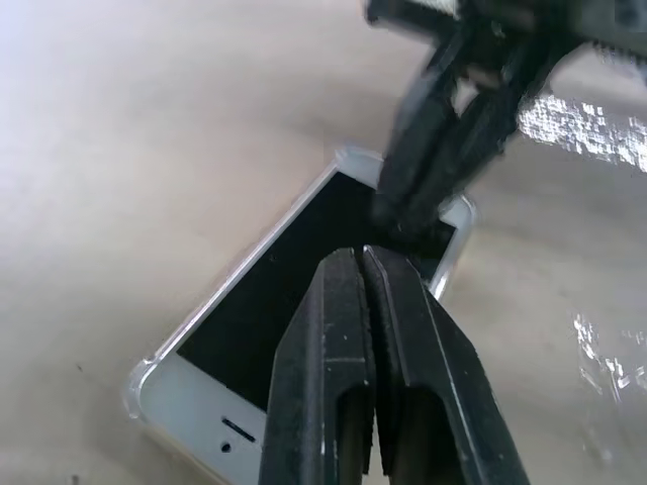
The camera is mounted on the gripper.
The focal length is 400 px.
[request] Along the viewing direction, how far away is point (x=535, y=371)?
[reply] Approx. 0.113m
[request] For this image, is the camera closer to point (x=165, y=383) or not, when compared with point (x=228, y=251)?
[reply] Yes
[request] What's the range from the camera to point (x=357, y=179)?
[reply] Approx. 0.146m
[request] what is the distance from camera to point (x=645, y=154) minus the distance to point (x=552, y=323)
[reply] Approx. 0.064m
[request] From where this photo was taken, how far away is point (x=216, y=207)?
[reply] Approx. 0.136m
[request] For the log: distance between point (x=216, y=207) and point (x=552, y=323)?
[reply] Approx. 0.115m
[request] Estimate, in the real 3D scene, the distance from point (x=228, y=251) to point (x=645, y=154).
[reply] Approx. 0.199m
